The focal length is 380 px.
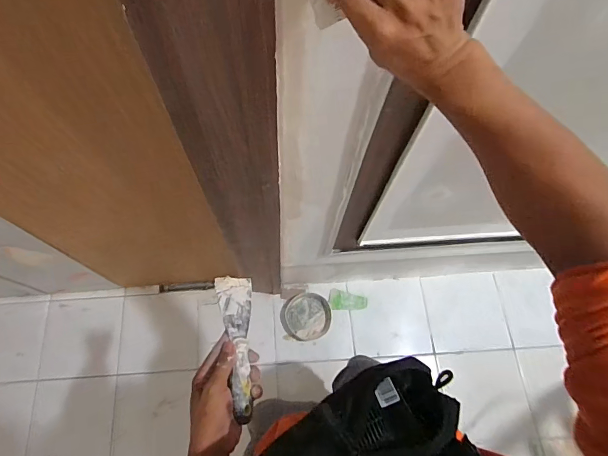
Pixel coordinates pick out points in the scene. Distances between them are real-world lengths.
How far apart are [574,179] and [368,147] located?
0.359m

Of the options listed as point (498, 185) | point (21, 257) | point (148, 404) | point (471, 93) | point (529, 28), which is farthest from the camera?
point (148, 404)

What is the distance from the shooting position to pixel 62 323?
1.539 m

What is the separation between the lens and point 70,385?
1.456 meters

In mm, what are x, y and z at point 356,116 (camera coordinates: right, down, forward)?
(78, -167, 578)

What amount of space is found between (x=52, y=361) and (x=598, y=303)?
179.5 centimetres

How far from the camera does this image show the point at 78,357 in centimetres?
149.2

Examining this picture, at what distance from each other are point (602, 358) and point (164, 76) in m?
0.497

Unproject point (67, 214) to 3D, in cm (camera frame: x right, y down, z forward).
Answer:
(-63.0, -3.6, 97.6)

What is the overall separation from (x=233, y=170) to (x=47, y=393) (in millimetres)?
1410

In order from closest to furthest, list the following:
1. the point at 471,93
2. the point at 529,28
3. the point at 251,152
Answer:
1. the point at 471,93
2. the point at 529,28
3. the point at 251,152

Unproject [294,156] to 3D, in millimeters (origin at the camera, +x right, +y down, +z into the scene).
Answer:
(-17, -125, 666)

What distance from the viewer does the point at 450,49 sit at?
33.9 centimetres

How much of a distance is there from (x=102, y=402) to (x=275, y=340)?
2.318ft

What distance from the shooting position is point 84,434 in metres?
1.390

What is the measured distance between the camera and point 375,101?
550 millimetres

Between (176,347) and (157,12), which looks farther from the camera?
(176,347)

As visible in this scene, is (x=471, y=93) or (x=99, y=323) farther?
(x=99, y=323)

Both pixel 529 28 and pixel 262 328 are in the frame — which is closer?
pixel 529 28

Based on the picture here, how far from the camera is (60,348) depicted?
150.6 cm

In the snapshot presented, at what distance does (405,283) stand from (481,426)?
1.869 feet

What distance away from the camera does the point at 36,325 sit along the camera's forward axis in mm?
1537

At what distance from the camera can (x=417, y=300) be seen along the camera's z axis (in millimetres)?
1600
